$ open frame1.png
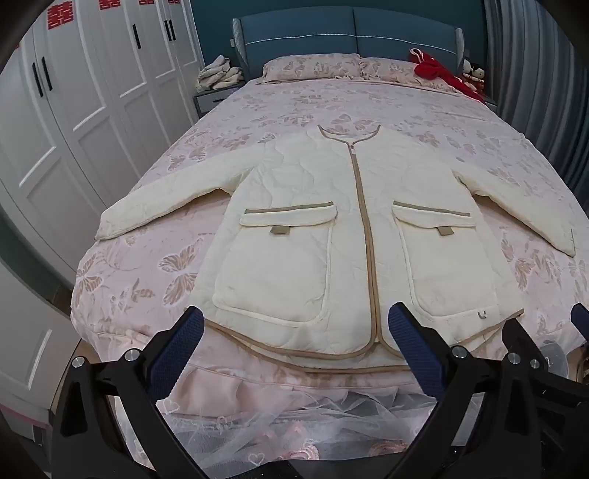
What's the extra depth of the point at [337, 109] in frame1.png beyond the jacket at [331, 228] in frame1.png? Around 16.8 inches.
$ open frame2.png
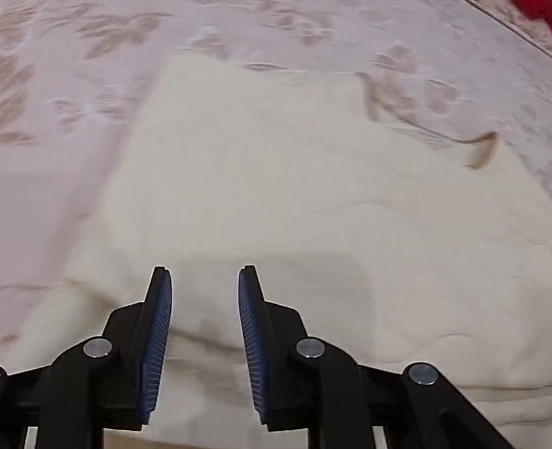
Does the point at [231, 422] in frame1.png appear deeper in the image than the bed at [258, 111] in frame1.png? No.
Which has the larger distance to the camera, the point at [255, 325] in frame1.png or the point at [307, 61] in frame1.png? The point at [307, 61] in frame1.png.
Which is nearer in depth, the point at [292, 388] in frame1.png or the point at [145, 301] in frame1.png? The point at [292, 388] in frame1.png.
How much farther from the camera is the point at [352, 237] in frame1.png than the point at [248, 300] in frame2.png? 9.2 inches.
